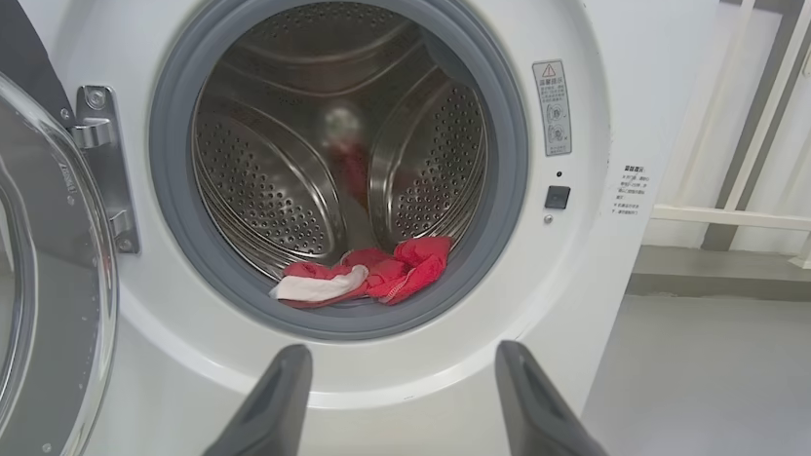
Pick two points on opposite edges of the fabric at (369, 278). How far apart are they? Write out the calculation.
Real size ~ 18.2 cm
Edge pixels: (275, 297), (445, 263)
Apparent size = sqrt((445 - 275)**2 + (297 - 263)**2) = 173 px
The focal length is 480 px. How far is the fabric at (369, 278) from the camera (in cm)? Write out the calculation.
Distance from the camera = focal length * real size / apparent size = 480 * 18.2 / 173 = 50.5 cm
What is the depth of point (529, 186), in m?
0.45
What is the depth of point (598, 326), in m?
0.51
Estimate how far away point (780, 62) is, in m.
1.18
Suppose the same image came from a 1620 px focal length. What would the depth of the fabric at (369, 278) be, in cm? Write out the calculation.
Distance from the camera = focal length * real size / apparent size = 1620 * 18.2 / 173 = 170.4 cm
